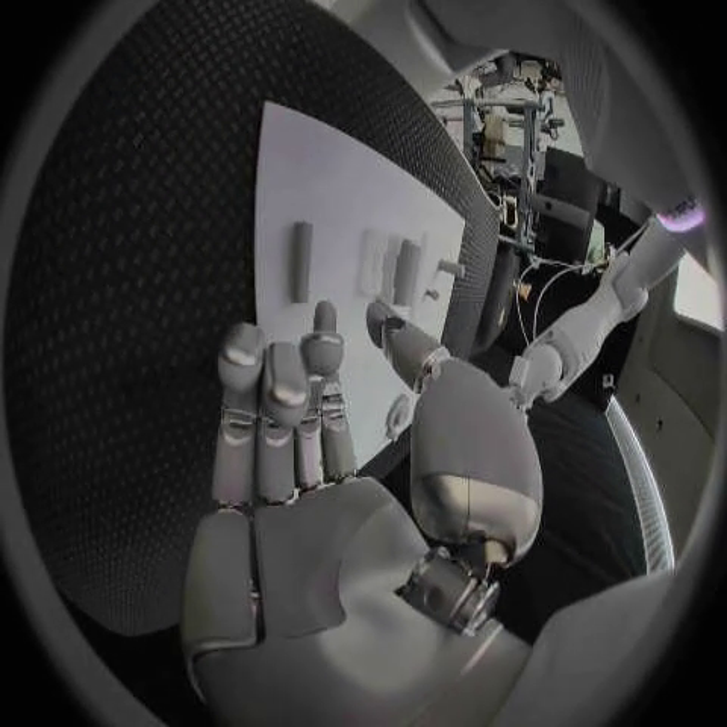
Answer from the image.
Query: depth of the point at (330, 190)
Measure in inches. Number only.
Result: 5.9
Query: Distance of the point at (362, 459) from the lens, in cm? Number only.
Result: 36.1
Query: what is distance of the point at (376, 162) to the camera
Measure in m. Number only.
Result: 0.169
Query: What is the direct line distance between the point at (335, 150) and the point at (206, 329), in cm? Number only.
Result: 15.6
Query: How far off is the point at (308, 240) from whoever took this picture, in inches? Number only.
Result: 5.7
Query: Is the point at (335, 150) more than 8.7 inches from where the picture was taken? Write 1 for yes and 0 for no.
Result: 0
